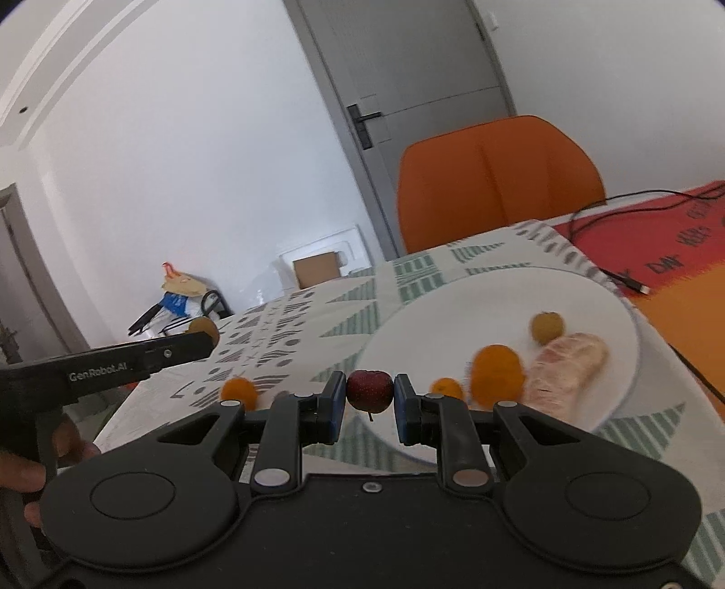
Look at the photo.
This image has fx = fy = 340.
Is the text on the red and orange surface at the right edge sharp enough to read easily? No, it is blurry and hard to read.
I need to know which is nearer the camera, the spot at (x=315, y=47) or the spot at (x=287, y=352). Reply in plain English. That would be the spot at (x=287, y=352).
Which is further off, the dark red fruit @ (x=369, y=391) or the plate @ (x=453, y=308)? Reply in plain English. Looks like the plate.
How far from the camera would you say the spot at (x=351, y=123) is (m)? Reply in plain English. Approximately 1.479 m.
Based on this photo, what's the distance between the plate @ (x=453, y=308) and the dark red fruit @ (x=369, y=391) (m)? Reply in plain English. My estimate is 0.192 m.
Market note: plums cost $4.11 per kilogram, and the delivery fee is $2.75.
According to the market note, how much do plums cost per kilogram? Plums cost $4.11 per kilogram.
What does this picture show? A black gripper holds a small dark red round item in front of a table with a patterned cloth and a white plate of fruit-like items, with an orange chair behind it.
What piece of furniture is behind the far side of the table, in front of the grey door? It is an orange chair.
